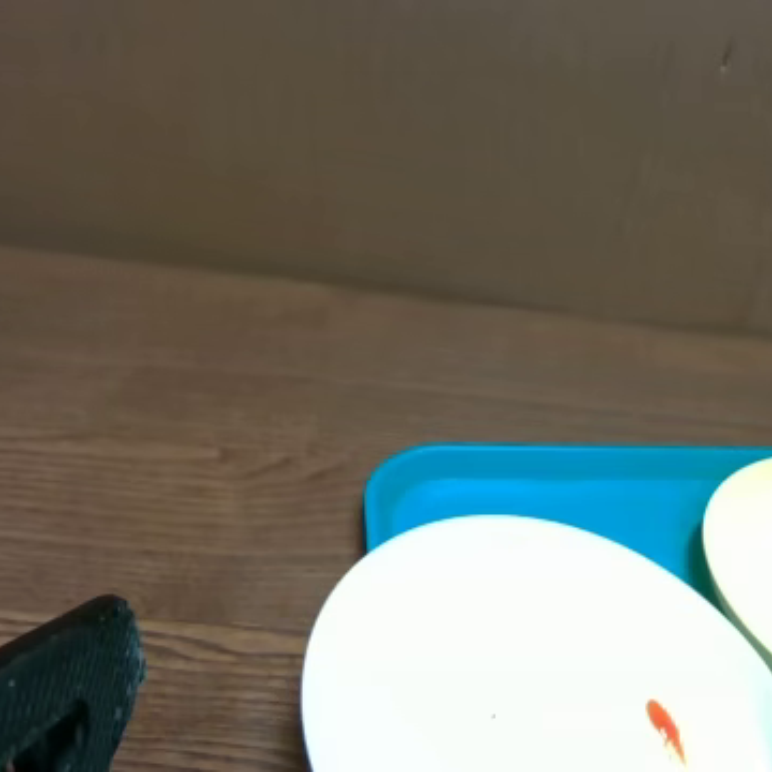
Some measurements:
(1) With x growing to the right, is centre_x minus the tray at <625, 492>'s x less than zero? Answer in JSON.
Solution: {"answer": "yes"}
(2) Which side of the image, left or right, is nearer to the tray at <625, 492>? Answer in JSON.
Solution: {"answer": "right"}
